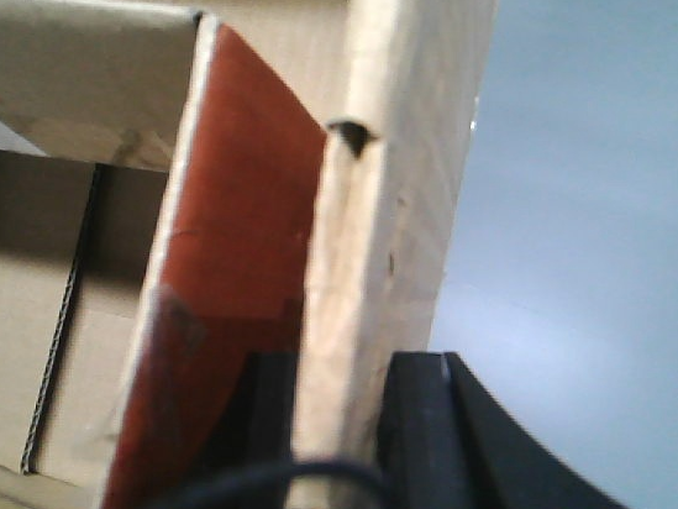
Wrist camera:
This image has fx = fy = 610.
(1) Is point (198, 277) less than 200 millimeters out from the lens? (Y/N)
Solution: Y
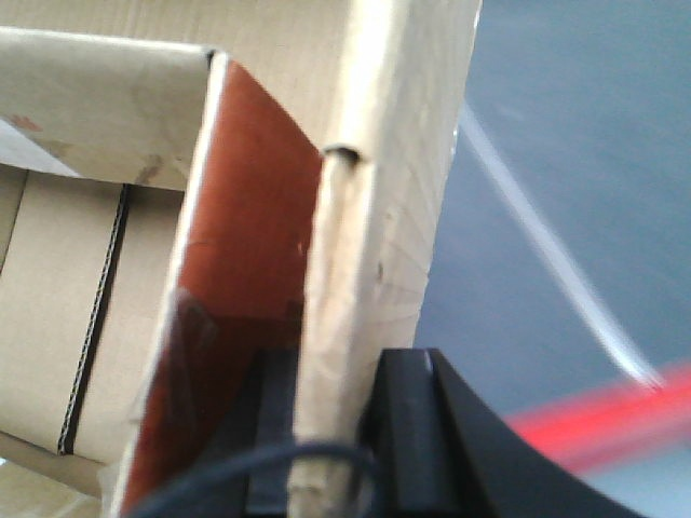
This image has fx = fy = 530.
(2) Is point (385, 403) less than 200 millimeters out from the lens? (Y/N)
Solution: Y
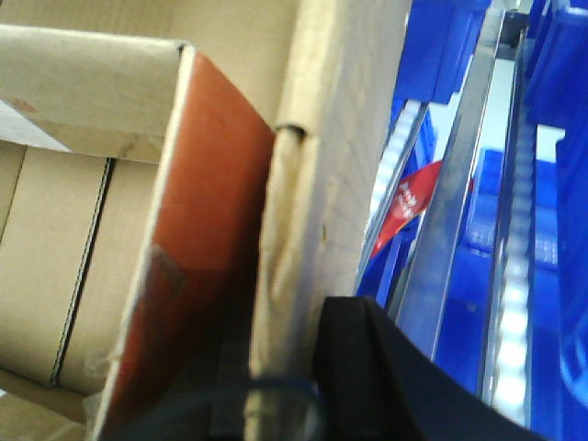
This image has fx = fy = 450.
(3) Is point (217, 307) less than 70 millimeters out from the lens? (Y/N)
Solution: N
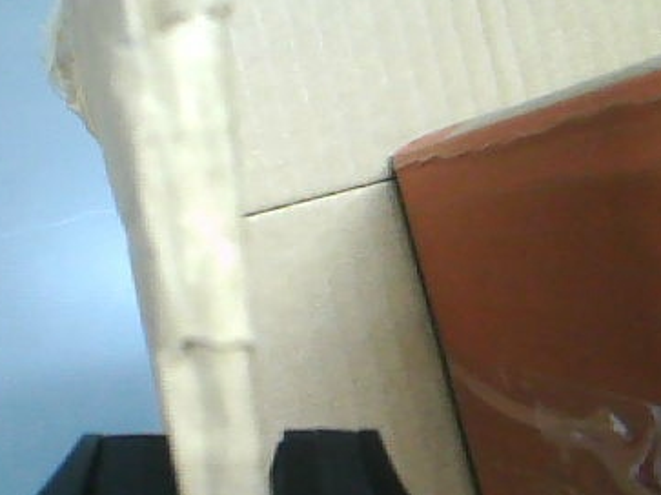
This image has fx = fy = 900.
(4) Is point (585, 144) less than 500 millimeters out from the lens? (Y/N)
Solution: Y
